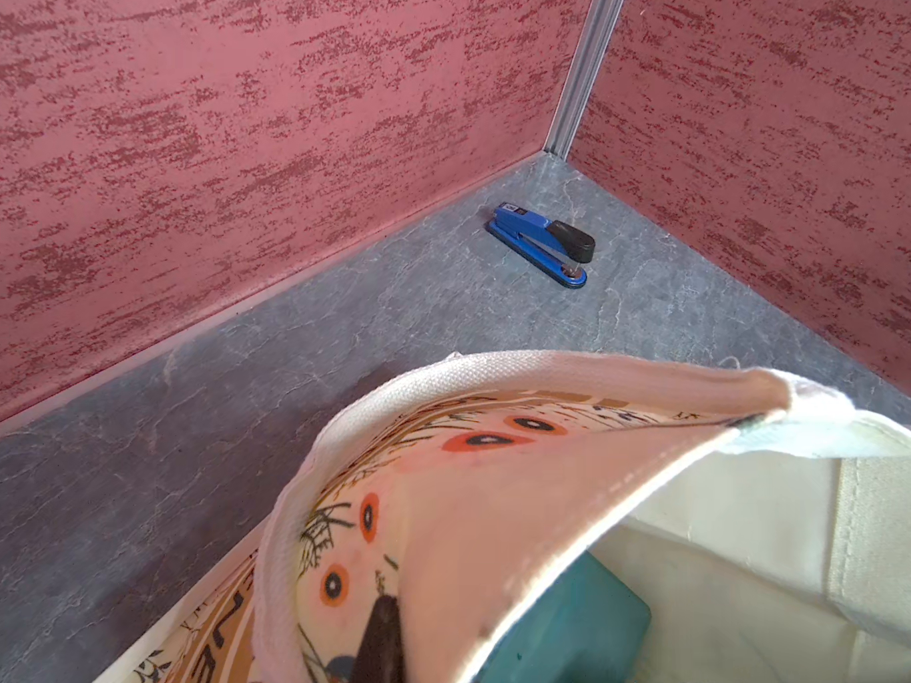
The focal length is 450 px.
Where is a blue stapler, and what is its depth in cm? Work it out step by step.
Position in the image: (546, 241)
Edge pixels: (496, 207), (579, 262)
Span in the image = √((579 − 496)² + (262 − 207)²) = 100 px
Physical span ≈ 13.3 cm
Distance = focal length × physical span / span in the image = 450 × 13.3 / 100 = 59.9 cm
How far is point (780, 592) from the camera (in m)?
0.22
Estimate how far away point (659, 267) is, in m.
0.64
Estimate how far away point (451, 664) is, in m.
0.07
